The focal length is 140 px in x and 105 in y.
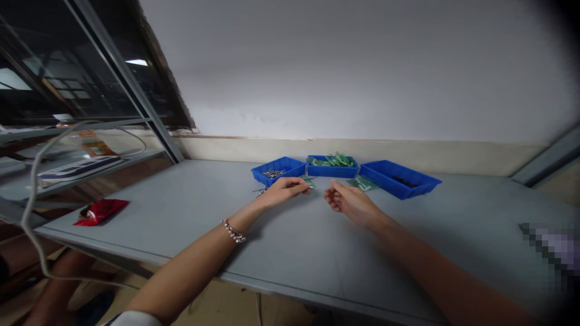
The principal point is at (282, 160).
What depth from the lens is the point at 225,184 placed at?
0.57m

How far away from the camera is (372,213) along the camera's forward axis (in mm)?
211

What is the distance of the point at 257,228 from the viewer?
266 mm

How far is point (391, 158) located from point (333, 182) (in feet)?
0.93

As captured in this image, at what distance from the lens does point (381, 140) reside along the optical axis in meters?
0.42

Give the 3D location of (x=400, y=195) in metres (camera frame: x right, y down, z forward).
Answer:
(0.271, 0.108, 0.320)

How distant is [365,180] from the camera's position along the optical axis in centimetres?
39.0

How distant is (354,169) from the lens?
1.330ft

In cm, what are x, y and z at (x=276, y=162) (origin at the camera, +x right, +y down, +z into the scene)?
(-2.0, 1.3, 46.3)

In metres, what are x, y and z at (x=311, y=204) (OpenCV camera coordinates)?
(0.066, 0.134, 0.319)

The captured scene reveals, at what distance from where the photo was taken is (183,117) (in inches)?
20.64

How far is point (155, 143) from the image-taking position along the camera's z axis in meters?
0.68

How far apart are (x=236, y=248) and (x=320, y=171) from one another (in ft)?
1.01

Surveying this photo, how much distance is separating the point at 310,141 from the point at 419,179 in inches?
12.49

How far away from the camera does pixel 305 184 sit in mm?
267

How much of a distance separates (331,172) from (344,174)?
0.04 meters

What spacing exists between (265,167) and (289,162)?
0.282 feet

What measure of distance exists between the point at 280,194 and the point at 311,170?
0.679 feet
